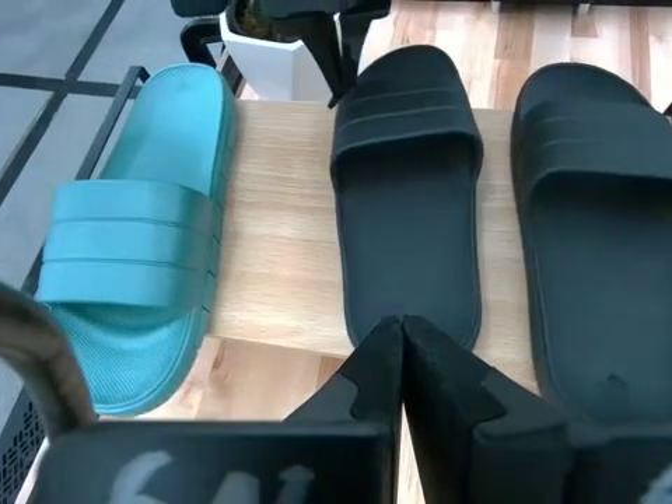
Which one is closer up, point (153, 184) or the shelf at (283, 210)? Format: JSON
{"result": "point (153, 184)"}
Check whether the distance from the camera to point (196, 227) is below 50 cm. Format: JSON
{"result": true}
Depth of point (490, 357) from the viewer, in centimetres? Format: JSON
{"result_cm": 25.7}
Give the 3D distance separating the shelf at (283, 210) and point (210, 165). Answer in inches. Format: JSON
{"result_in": 2.4}
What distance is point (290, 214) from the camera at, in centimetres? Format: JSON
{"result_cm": 32.5}
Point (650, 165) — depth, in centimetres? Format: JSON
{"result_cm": 23.3}
